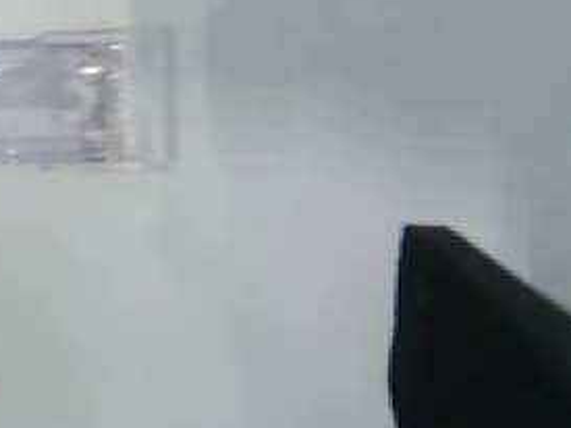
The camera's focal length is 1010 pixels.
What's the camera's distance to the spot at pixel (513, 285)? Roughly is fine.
108 mm.
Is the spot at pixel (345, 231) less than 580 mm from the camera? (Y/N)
Y.
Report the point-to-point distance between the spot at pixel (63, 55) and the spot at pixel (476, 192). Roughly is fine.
120 mm.
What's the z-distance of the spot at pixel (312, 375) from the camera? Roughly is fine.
306 mm.
